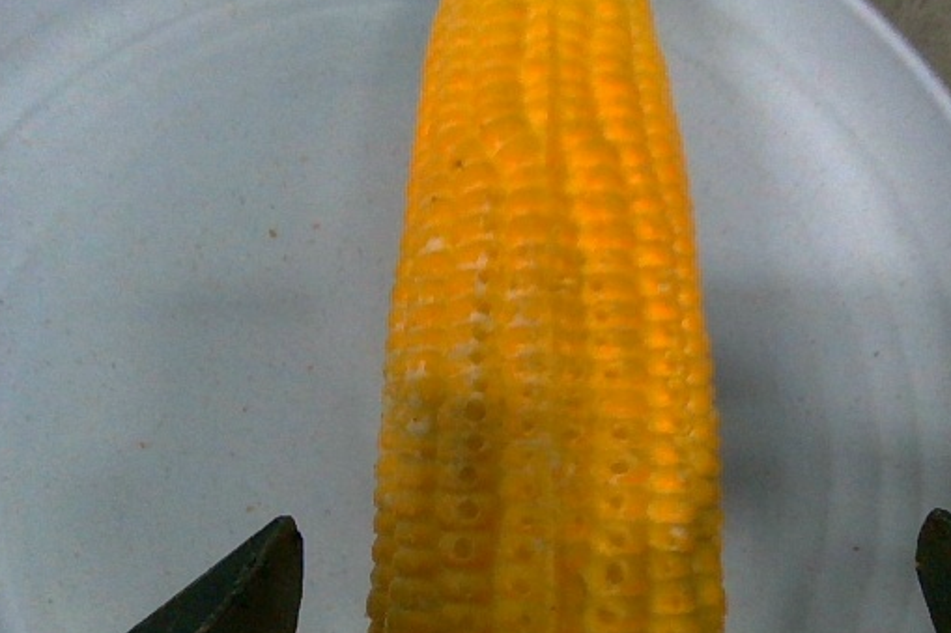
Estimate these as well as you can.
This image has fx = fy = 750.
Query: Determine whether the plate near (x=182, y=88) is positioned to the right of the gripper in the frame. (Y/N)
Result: N
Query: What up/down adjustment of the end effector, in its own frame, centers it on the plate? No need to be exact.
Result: up 0.05 m
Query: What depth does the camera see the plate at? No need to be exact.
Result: 0.14 m
